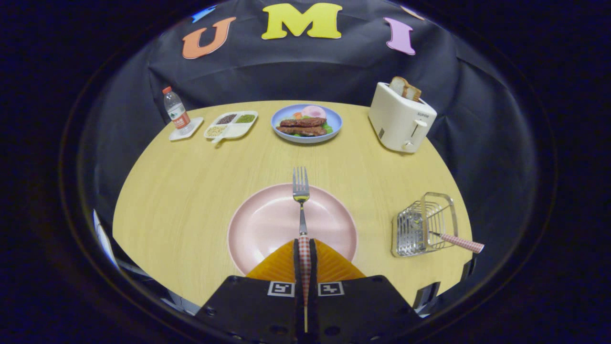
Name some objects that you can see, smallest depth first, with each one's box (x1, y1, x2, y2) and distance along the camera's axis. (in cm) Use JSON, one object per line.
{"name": "pink plate", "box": [228, 183, 357, 275], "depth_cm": 24.0}
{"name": "bread slice", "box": [389, 76, 421, 101], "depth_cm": 30.1}
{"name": "white toaster", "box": [369, 82, 437, 153], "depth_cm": 30.5}
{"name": "grilled meat", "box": [276, 126, 327, 137], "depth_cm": 35.7}
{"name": "grilled meat", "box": [280, 118, 326, 127], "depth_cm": 37.8}
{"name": "white divided dish", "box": [204, 111, 258, 142], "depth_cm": 38.5}
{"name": "blue plate", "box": [271, 104, 343, 144], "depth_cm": 43.0}

